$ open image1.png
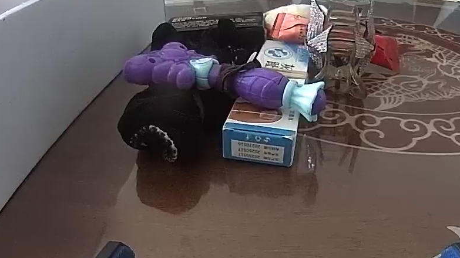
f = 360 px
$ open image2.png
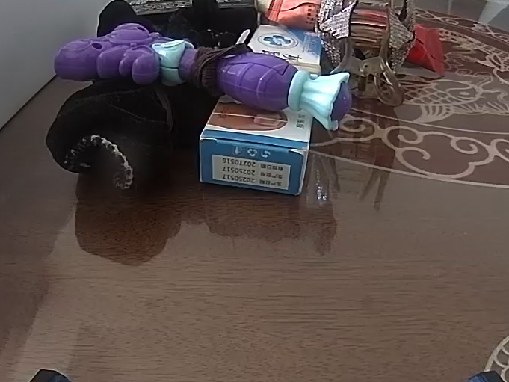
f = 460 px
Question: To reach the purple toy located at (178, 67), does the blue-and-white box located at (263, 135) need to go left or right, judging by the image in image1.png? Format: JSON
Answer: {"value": "left"}

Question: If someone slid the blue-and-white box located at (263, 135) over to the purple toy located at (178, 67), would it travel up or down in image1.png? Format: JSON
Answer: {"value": "up"}

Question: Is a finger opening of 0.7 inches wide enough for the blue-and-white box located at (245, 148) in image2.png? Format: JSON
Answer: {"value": false}

